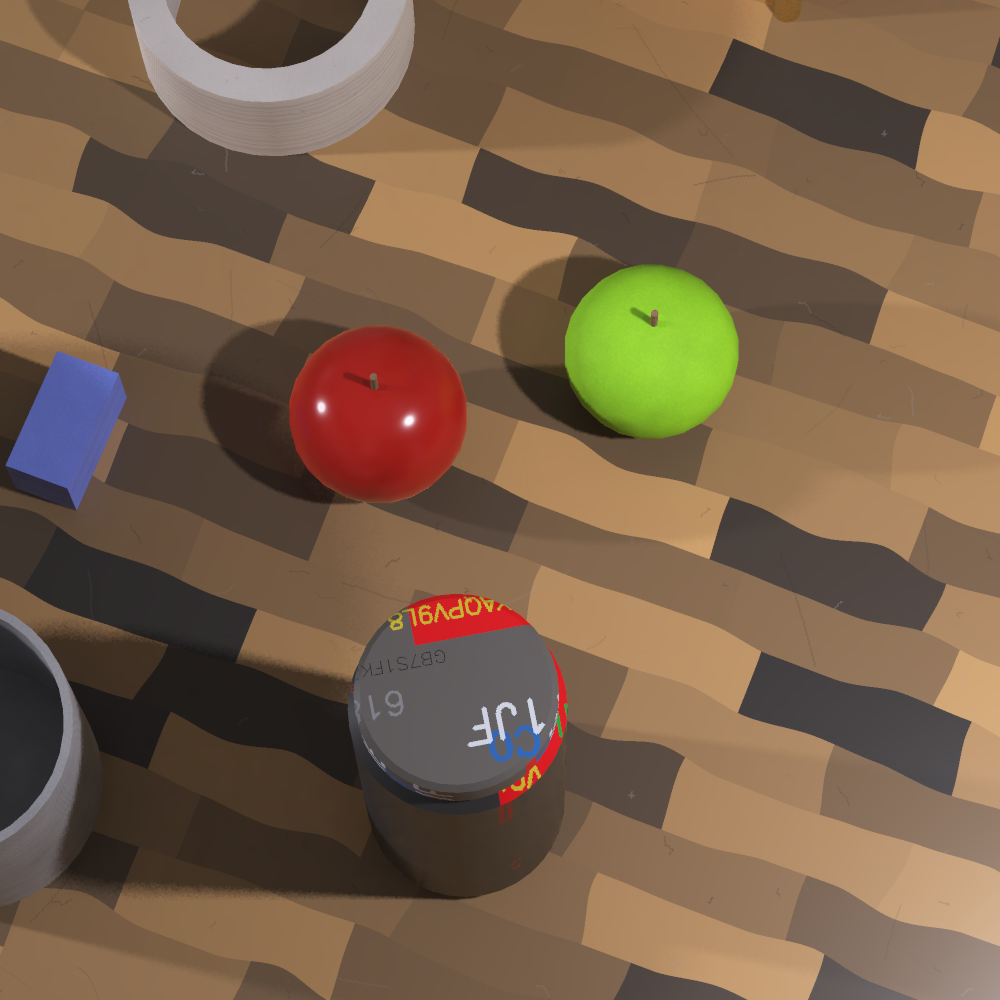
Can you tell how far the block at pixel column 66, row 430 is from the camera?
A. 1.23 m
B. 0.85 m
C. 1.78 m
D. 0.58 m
A
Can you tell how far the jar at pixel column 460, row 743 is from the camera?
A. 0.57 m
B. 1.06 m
B
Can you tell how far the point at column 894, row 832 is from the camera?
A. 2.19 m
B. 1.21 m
B
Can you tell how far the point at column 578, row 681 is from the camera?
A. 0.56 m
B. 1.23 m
B
